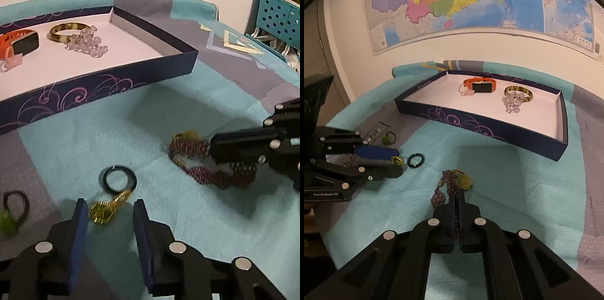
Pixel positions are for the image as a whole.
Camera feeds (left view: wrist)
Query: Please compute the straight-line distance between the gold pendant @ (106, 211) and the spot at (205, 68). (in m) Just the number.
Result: 0.239
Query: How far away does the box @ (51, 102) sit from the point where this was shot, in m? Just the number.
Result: 0.156
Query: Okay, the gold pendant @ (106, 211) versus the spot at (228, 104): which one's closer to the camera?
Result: gold pendant @ (106, 211)
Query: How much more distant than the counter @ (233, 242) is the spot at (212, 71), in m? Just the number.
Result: 0.148
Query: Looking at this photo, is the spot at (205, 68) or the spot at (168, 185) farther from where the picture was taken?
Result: spot at (205, 68)
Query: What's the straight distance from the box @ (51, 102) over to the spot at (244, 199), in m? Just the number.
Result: 0.167
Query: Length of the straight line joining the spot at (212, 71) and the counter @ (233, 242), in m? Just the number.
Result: 0.224
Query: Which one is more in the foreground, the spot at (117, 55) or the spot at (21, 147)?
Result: spot at (21, 147)
